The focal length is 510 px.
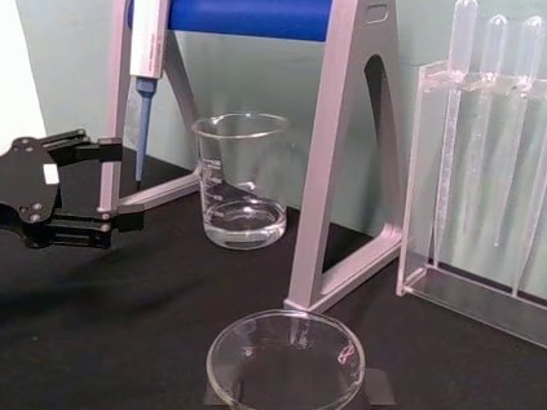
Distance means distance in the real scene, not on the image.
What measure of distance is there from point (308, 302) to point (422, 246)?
0.372 feet

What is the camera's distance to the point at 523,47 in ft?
1.068

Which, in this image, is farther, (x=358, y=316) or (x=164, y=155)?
(x=164, y=155)

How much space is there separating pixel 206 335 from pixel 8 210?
165 millimetres

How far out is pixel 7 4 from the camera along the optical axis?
0.933 metres

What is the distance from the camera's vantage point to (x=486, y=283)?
439 mm

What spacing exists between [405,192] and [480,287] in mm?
106

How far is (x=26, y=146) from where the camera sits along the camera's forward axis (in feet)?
1.171

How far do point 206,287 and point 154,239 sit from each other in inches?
4.39

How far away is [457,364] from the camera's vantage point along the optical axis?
35.0 cm

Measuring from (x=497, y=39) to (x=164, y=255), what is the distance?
1.110 ft

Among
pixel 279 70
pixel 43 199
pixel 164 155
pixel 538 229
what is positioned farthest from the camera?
pixel 164 155

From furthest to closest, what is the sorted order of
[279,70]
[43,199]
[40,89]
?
[40,89] → [279,70] → [43,199]

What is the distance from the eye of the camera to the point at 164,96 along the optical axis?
0.710 metres

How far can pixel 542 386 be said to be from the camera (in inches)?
12.87

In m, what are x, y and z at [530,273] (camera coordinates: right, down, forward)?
(0.214, 0.057, 0.419)

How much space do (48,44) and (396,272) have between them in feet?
2.507

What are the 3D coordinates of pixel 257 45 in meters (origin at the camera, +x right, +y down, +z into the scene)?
(-0.017, -0.173, 0.562)

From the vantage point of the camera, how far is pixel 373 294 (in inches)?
16.90

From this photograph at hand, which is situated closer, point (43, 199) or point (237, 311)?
point (43, 199)

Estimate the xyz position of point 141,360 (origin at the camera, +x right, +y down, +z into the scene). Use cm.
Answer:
(-9.5, 11.2, 36.3)

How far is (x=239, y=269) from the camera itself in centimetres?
47.1

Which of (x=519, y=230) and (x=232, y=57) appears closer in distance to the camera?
(x=519, y=230)
